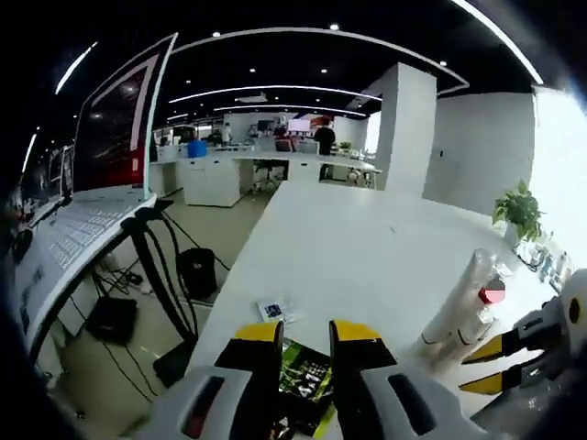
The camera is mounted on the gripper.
Query: the depth at pixel 244,155, in feet?
Result: 8.3
Query: From the camera's point of view, is pixel 298,165 or pixel 313,199 farther away?
Result: pixel 298,165
Query: How much more depth does pixel 151,293 have than pixel 371,247, in feet?
Result: 1.8
Query: Do you think pixel 171,247 or pixel 436,165 is closer to the camera?
Result: pixel 171,247
Query: How far is pixel 298,165 from pixel 371,247, in feet?
Result: 6.4
